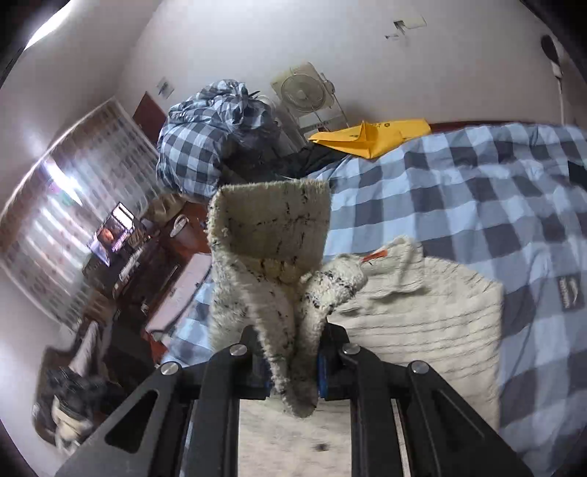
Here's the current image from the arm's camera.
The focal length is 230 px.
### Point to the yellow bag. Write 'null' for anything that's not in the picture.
(371, 138)

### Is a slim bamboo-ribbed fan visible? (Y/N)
N

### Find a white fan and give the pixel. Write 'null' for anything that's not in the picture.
(305, 94)

